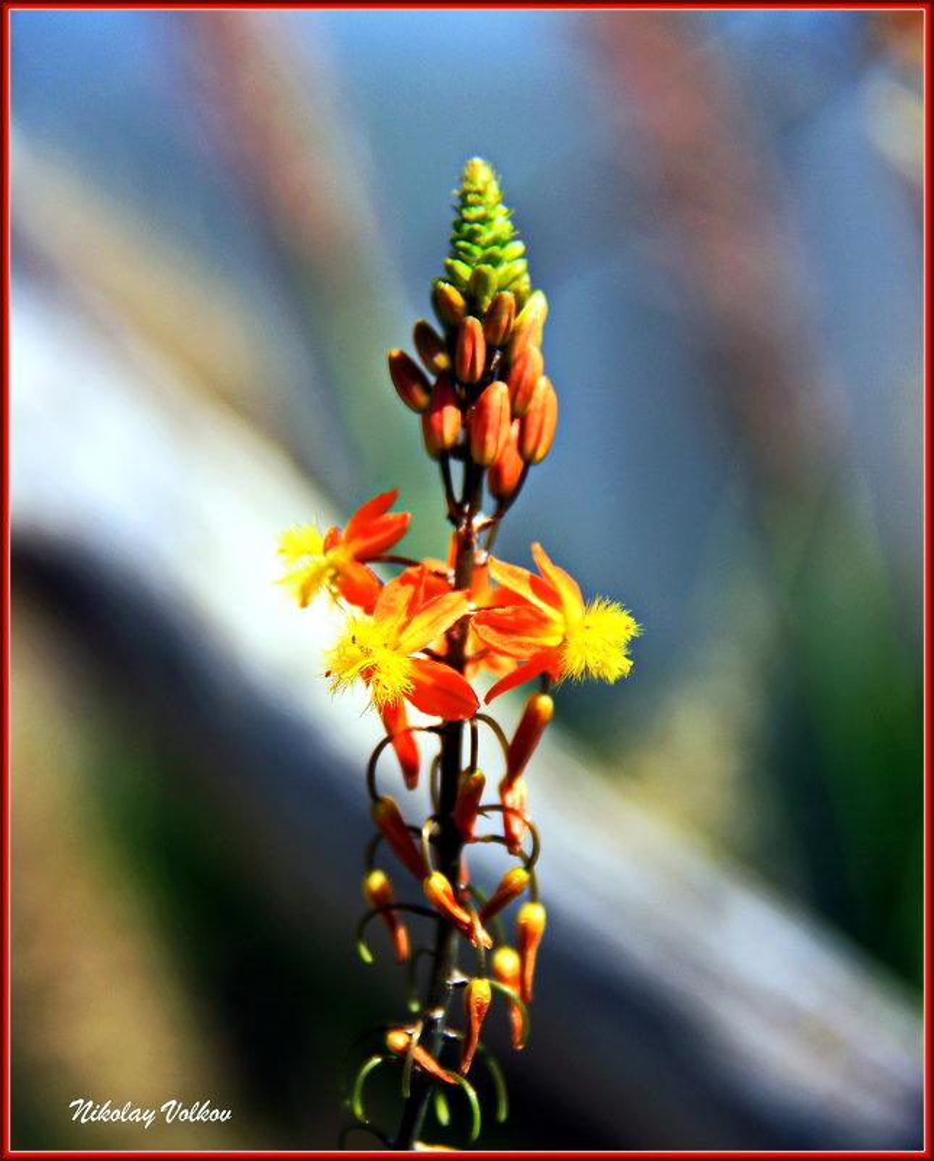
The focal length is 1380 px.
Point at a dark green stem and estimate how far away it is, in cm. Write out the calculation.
Location: (445, 839)
Endpoints: (410, 1147), (474, 468)
Size in pixels = √((474 − 410)² + (1147 − 468)²) = 682 px
True size ≈ 7.8 cm
Depth = focal length × true size ÷ size in pixels = 1380 × 7.8 ÷ 682 = 15.8 cm
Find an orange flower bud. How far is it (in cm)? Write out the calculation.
Location: (529, 944)
Endpoints: (524, 1000), (532, 903)
Size in pixels = √((532 − 524)² + (1000 − 903)²) = 97 px
True size ≈ 1.2 cm
Depth = focal length × true size ÷ size in pixels = 1380 × 1.2 ÷ 97 = 17.1 cm
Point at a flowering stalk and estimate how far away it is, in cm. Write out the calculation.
Location: (461, 651)
Endpoints: (417, 1144), (475, 158)
Size in pixels = √((475 − 417)² + (1144 − 158)²) = 988 px
True size ≈ 11.5 cm
Depth = focal length × true size ÷ size in pixels = 1380 × 11.5 ÷ 988 = 16.1 cm
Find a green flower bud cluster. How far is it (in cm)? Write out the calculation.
Location: (484, 244)
Endpoints: (477, 157), (484, 312)
Size in pixels = √((484 − 477)² + (312 − 157)²) = 155 px
True size ≈ 1.8 cm
Depth = focal length × true size ÷ size in pixels = 1380 × 1.8 ÷ 155 = 16.0 cm
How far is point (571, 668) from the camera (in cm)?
16.1
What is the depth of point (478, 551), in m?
0.162
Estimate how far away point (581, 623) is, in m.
0.164
